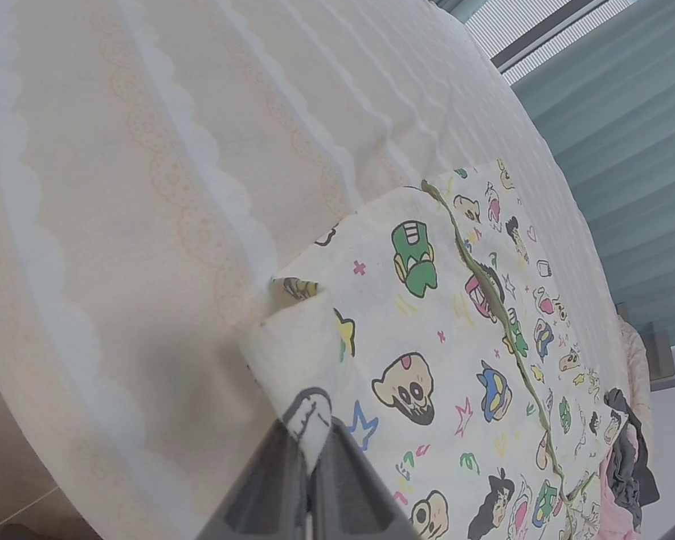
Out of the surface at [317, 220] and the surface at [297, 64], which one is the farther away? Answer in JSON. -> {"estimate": "surface at [297, 64]"}
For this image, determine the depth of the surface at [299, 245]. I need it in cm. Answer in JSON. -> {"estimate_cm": 13.4}
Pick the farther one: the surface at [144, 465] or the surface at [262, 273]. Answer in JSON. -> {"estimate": "surface at [262, 273]"}
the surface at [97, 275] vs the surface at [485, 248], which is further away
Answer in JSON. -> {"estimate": "surface at [485, 248]"}
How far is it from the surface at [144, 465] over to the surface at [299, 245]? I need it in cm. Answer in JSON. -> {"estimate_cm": 10.7}
